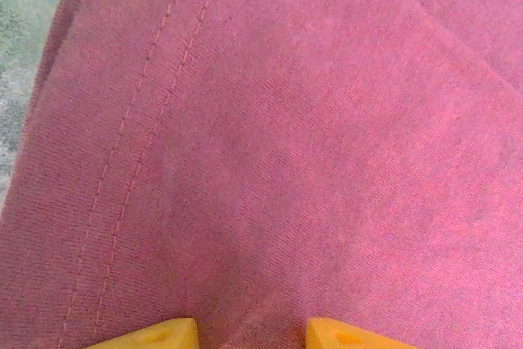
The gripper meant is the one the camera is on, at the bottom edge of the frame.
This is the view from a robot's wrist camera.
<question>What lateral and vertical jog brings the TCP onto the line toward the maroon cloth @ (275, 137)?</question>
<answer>right 0.6cm and up 4.2cm</answer>
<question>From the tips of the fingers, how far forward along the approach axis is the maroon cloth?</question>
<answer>2.3cm</answer>
